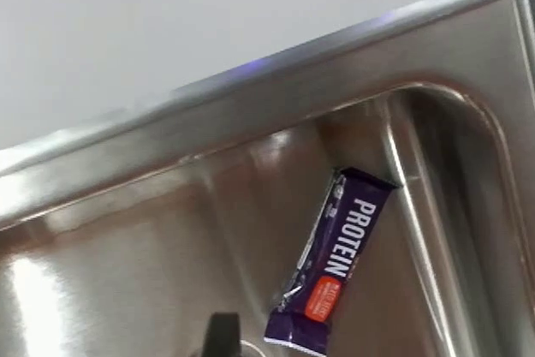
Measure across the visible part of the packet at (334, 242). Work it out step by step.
True size: about 13.5 cm
Edges: (292, 347), (364, 172)
Apparent size = sqrt((364 - 292)^2 + (347 - 172)^2) = 189 px
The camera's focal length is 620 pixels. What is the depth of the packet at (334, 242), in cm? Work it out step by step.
Depth = focal length * true size / apparent size = 620 * 13.5 / 189 = 44.3 cm
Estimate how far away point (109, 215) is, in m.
0.431
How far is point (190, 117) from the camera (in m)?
0.309
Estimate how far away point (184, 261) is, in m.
0.447
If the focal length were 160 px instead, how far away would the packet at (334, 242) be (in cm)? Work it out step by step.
Depth = focal length * true size / apparent size = 160 * 13.5 / 189 = 11.4 cm
